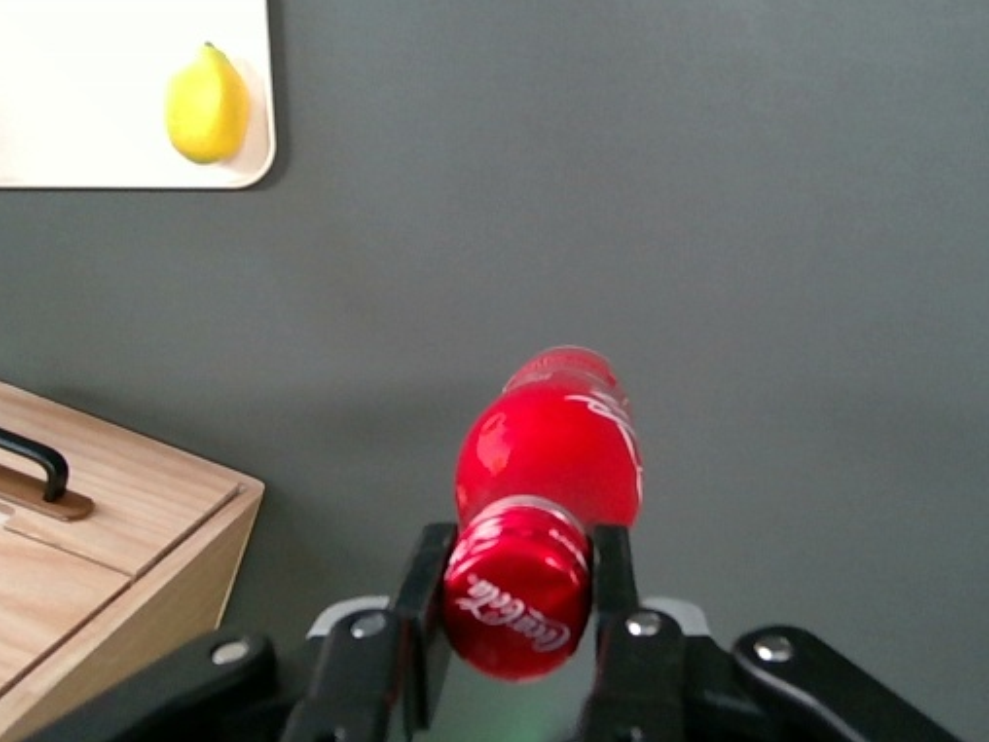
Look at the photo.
the bottle vs the lemon closest - The bottle
the lemon maximum length - 8 centimetres
